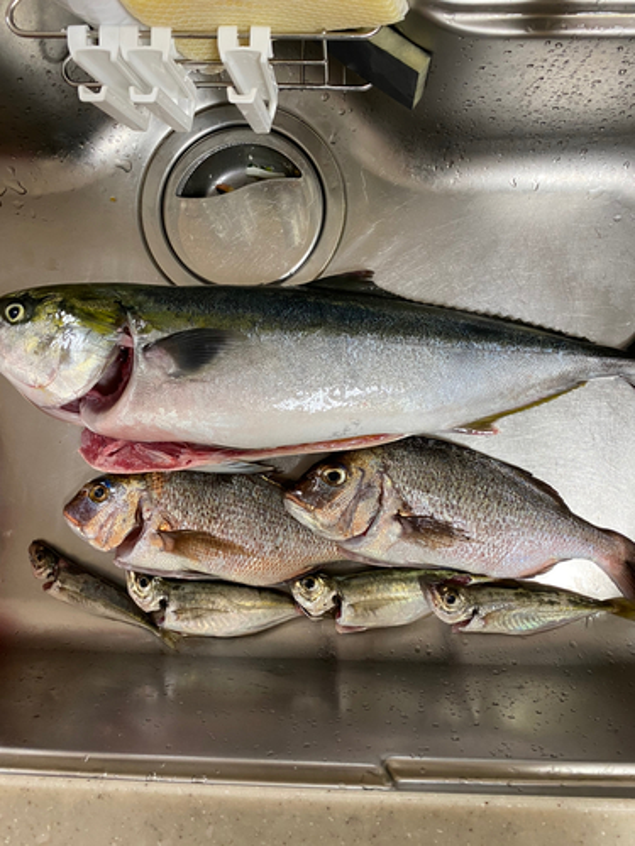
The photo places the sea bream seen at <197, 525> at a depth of 68.7 centimetres.
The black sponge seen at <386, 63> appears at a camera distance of 63.0 centimetres.
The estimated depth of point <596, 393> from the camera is 73.9 centimetres.
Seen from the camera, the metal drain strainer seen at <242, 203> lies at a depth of 73.4 centimetres.
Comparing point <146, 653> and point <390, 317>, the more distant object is point <146, 653>.
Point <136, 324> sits 56.8 centimetres from the camera.
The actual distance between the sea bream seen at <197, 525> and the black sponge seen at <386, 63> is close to 41.2 centimetres.
